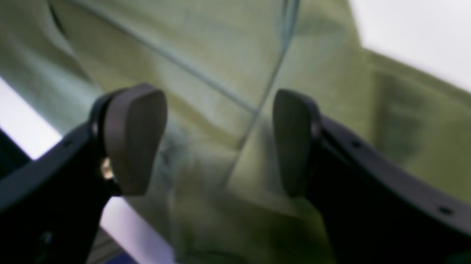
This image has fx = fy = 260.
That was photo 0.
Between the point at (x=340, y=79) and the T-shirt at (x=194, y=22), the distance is 0.130 m.
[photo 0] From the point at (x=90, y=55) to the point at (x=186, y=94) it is 0.116 m.
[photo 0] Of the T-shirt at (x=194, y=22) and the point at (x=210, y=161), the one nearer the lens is the point at (x=210, y=161).
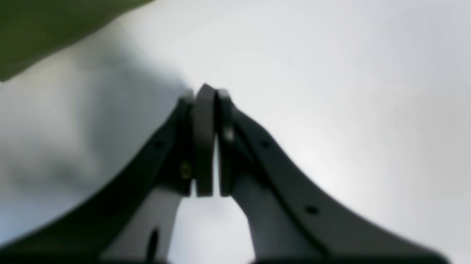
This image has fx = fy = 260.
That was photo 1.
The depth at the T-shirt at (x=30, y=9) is 0.154 m.
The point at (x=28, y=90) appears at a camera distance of 0.184 m.
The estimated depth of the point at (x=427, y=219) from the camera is 0.183 m.
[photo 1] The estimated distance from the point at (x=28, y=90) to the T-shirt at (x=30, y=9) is 0.064 m.
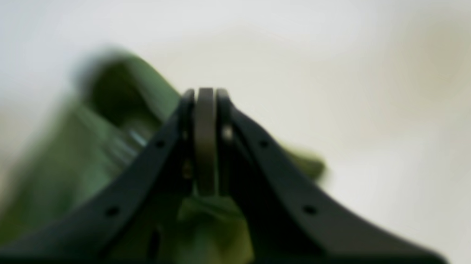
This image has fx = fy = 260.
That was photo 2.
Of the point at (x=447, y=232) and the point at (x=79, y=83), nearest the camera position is the point at (x=447, y=232).
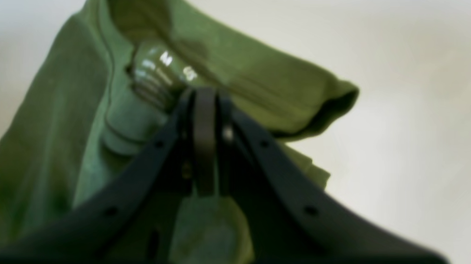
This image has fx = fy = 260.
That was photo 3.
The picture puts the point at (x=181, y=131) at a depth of 0.092 m.
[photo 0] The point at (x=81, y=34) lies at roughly 0.243 m from the camera.
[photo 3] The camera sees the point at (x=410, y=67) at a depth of 0.195 m.
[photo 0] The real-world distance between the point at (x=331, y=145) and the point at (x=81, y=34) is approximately 0.268 m.
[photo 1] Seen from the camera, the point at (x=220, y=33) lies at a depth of 0.180 m.
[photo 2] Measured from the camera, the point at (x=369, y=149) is 0.199 m away.
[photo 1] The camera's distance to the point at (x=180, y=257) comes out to 0.184 m.
